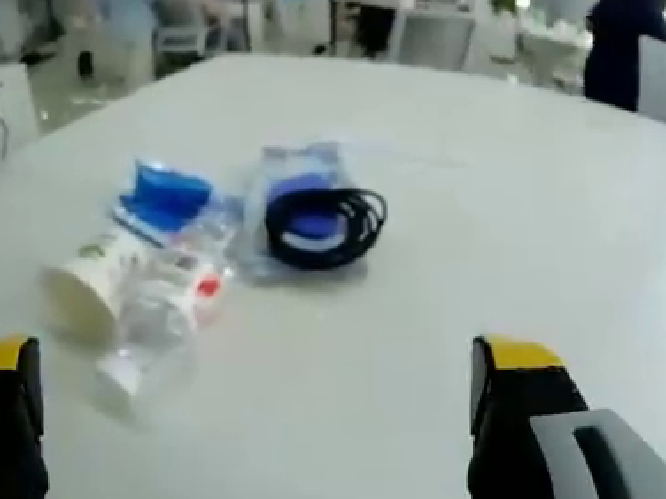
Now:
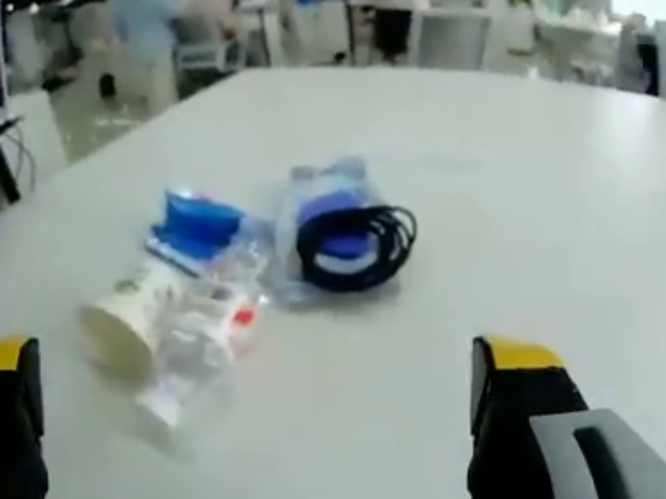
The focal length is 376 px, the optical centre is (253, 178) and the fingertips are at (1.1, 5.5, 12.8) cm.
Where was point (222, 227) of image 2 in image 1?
[191, 198]
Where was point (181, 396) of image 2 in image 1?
[142, 364]
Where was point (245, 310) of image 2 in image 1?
[210, 280]
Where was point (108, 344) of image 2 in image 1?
[71, 307]
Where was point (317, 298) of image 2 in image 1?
[284, 274]
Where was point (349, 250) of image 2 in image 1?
[318, 230]
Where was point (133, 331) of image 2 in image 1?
[97, 296]
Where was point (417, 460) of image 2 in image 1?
[388, 444]
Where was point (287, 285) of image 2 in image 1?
[254, 260]
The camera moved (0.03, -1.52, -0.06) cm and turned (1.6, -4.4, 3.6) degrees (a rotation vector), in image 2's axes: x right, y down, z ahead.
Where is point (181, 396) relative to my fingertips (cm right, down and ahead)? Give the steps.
In image 1: (142, 364)
Lens distortion: too large to triangulate
Depth ≈ 24.1 cm
Right of the camera ≈ -5.4 cm
Down from the camera ≈ 16.2 cm
From the fingertips = (right, down, depth) - fingertips = (-5.4, 16.2, 24.1) - (1.1, 5.5, 12.8) = (-6.5, 10.7, 11.3) cm
Between the fingers? no
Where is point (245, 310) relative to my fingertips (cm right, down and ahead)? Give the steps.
In image 1: (210, 280)
Lens distortion: too large to triangulate
Depth ≈ 26.8 cm
Right of the camera ≈ -0.6 cm
Down from the camera ≈ 9.9 cm
From the fingertips = (right, down, depth) - fingertips = (-0.6, 9.9, 26.8) - (1.1, 5.5, 12.8) = (-1.7, 4.4, 14.0) cm
Between the fingers? no
